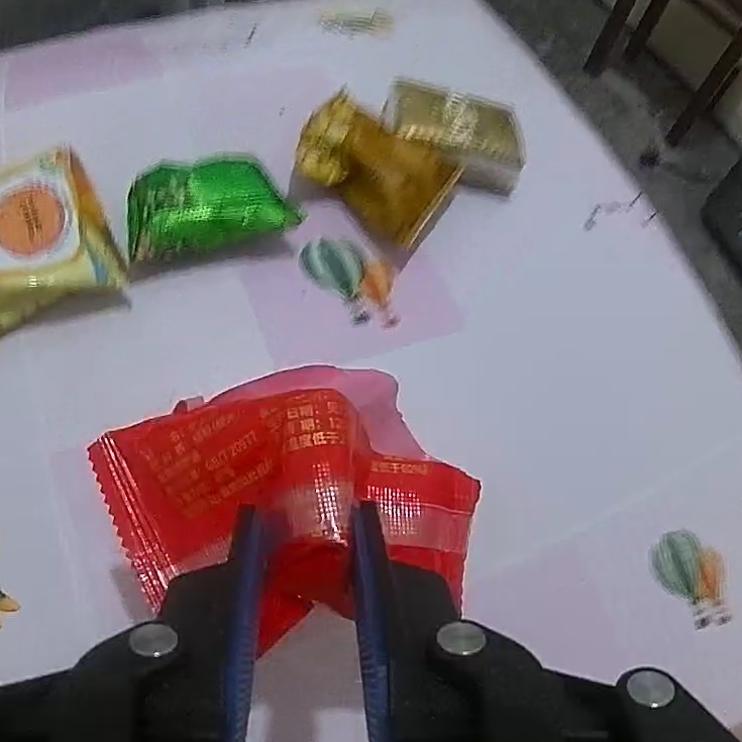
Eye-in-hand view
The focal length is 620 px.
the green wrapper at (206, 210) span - 71mm
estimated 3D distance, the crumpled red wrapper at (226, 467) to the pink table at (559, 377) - 199mm
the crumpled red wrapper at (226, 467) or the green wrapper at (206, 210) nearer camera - the crumpled red wrapper
